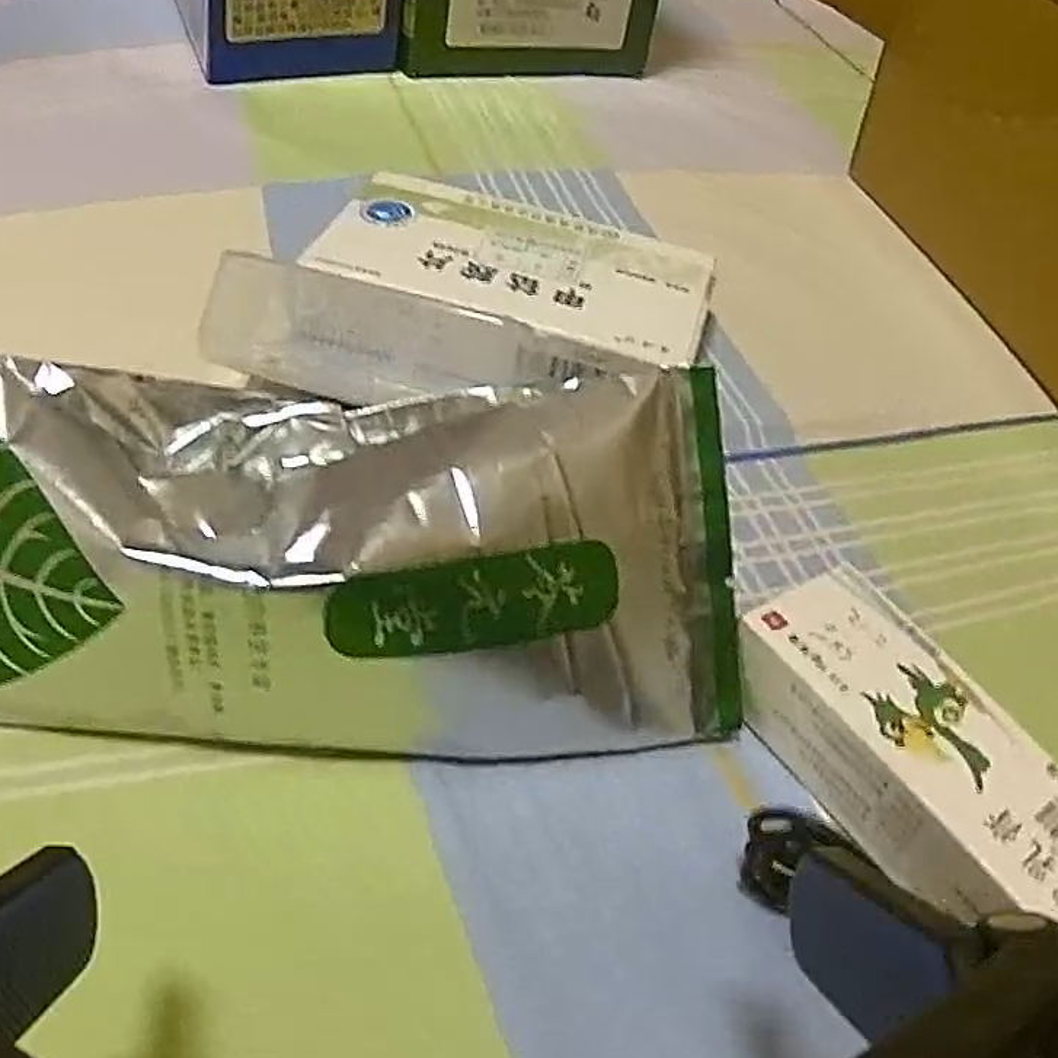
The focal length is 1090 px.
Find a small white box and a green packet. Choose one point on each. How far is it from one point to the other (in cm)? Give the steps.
Small white box: at (873, 719), depth ≈ 21.8 cm
Green packet: at (485, 575), depth ≈ 21.1 cm
Offset in the image plane ≈ 8.9 cm
Depth offset = 21.8 - 21.1 = 0.7 cm
Straight-line distance = √(offset in the image plane² + depth offset²) = √(8.9² + 0.7²) = 8.9 cm
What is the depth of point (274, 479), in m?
0.209
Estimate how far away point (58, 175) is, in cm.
38.6
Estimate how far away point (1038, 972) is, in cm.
8.1
